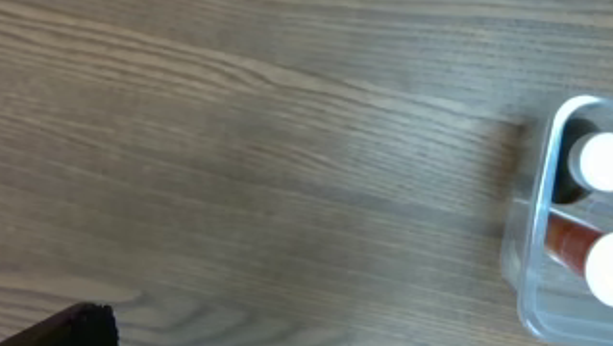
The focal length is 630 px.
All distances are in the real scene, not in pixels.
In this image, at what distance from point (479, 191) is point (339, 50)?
0.435 ft

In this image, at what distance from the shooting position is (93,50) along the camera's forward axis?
42.3 cm

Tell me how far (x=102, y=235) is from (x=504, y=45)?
0.29m

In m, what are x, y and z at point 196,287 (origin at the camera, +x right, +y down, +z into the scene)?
(-0.068, 0.072, 0.425)

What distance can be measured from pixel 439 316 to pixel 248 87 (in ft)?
0.64

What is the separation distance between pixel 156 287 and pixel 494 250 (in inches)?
8.69

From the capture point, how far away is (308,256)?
1.376 feet

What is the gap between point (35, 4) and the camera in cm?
42.5

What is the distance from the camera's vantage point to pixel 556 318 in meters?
0.40

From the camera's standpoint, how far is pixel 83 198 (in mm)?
427

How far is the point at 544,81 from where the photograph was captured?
1.326 feet

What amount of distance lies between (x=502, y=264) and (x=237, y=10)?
24.4 centimetres

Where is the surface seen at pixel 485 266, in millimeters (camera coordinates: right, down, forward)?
(120, 63, 412)

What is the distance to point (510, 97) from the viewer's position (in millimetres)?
406

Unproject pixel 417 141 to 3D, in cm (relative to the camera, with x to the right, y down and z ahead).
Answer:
(7.5, -2.1, 41.1)

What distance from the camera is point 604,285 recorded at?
273 millimetres

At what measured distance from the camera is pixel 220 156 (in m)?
0.42

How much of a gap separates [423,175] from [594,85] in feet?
0.44
